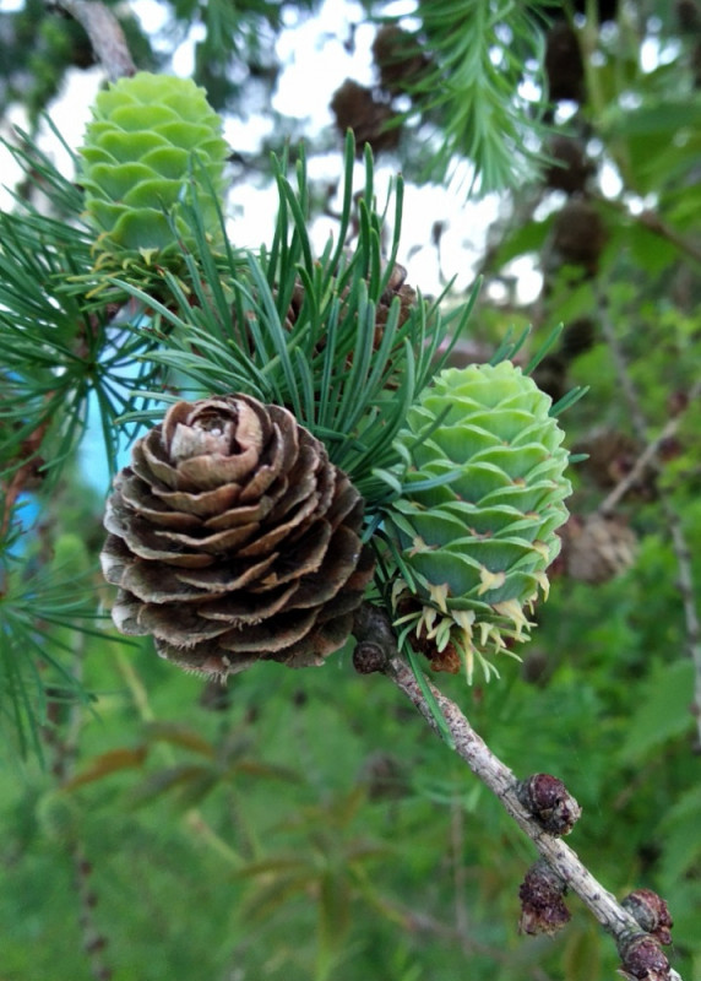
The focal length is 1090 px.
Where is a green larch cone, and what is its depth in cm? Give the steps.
Pixel: (478, 509)
Edges: (468, 678), (493, 367)
Span in pixels = √((493 - 468)² + (678 - 367)²) = 312 px
Real span ≈ 3.1 cm
Depth = focal length · real span / span in pixels = 1090 · 3.1 / 312 = 10.8 cm
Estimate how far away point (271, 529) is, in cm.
10.5
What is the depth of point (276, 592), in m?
0.105
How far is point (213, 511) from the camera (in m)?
0.104
